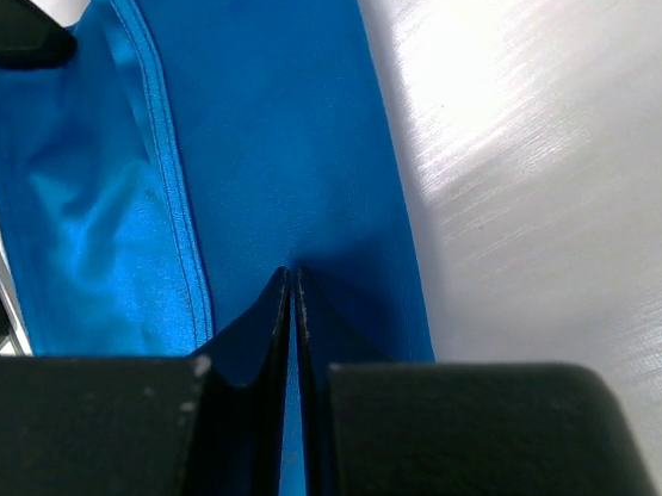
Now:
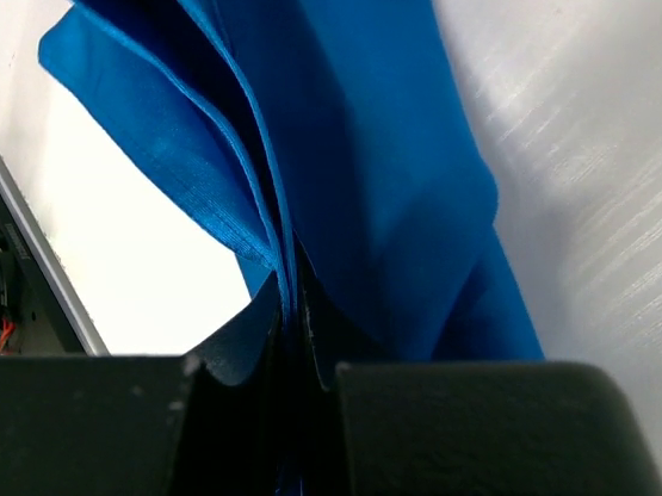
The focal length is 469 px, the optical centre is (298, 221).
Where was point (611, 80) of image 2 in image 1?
[506, 308]
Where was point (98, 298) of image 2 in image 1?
hidden
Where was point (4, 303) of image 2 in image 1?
out of view
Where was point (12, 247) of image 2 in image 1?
out of view
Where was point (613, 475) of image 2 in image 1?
on the gripper
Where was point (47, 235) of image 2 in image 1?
out of view
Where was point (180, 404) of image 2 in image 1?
on the gripper
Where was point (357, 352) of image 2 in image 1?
on the gripper
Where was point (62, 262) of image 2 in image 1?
out of view
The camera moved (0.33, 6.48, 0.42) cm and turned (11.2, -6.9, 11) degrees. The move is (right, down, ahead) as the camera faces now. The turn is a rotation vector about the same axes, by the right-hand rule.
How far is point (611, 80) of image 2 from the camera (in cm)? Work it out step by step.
Match in image 1: (506, 308)
Lens distortion: small
With the camera's turn undone = (506, 308) rotated by (-11.2, 6.9, -11) degrees = (615, 363)
Shift in y = 363 - 80 = 283 px
Pixels from centre = 363 - 221 = 142 px
Depth = (focal length * move down - pixels from centre * move ahead) / shift = (469 * 6.48 - 142 * 0.42) / 283 = (3039.12 - 59.64) / 283 = 2979.48 / 283 = 10.5 cm
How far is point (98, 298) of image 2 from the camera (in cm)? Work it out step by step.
Match in image 1: hidden, so can't triangulate
Estimated depth ~ 25.9 cm
